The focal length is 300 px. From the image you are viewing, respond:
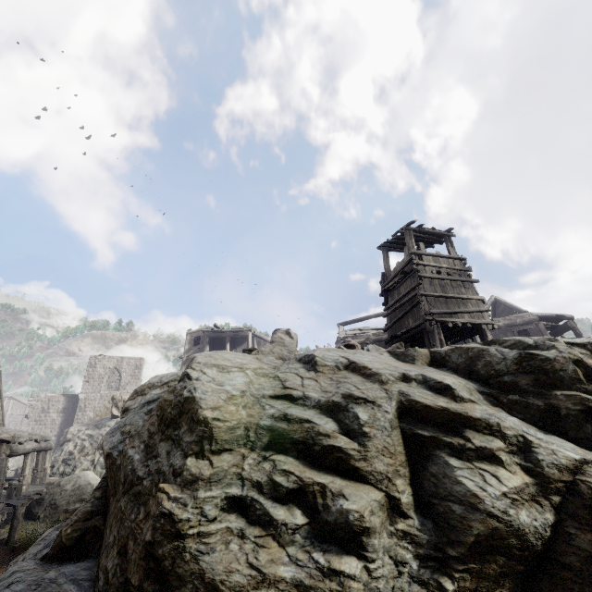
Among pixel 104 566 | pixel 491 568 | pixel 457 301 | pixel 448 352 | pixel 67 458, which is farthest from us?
pixel 67 458

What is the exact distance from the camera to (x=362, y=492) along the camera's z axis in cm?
348

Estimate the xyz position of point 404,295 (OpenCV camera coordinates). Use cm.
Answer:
(567, -2, 1545)

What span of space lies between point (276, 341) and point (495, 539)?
424cm

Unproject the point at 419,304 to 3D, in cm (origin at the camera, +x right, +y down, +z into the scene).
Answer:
(594, 42, 1423)

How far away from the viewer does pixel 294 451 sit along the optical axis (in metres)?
3.87

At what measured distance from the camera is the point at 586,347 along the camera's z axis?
16.9 feet

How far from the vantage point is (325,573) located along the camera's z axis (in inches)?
116

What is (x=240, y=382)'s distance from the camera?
452 centimetres

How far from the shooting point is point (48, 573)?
443 cm

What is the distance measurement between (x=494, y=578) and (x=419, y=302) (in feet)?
38.6

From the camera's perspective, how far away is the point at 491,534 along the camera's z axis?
3277mm

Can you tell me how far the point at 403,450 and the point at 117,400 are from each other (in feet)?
87.7

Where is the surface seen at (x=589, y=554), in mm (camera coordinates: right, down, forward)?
(3480, 3064, 3508)

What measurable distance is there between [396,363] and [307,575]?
11.3 ft

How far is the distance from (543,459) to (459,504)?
1357 mm

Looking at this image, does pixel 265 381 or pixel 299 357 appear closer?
pixel 265 381

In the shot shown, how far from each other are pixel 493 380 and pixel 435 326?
868 cm

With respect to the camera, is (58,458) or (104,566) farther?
(58,458)

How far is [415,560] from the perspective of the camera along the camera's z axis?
10.9 ft

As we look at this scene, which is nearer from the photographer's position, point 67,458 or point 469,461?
point 469,461

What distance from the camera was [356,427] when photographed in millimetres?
3943

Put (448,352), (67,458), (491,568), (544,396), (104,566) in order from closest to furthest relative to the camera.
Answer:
(491,568), (104,566), (544,396), (448,352), (67,458)
